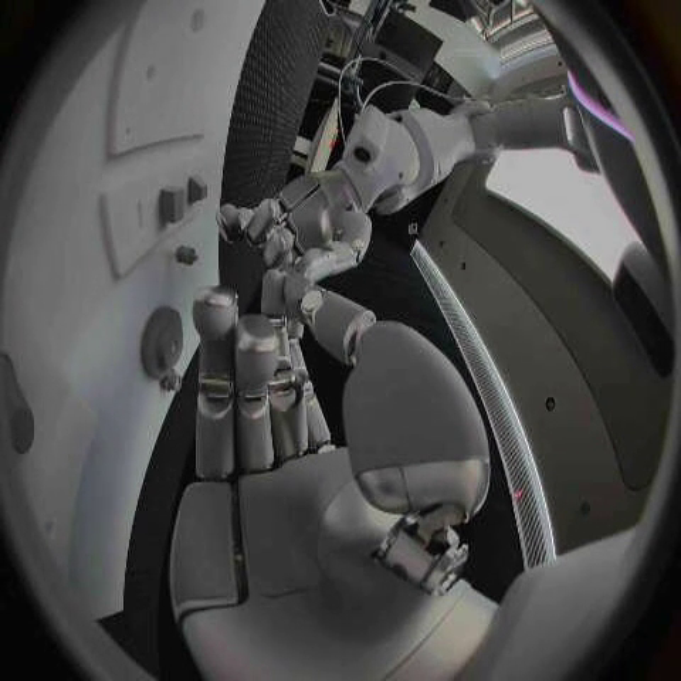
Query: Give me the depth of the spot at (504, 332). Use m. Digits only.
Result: 1.314
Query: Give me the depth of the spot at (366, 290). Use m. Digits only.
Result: 1.747
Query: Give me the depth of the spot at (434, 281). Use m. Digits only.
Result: 2.424
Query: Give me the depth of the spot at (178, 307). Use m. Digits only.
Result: 0.172
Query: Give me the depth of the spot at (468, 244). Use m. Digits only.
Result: 1.787
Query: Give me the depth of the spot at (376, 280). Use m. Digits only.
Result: 1.974
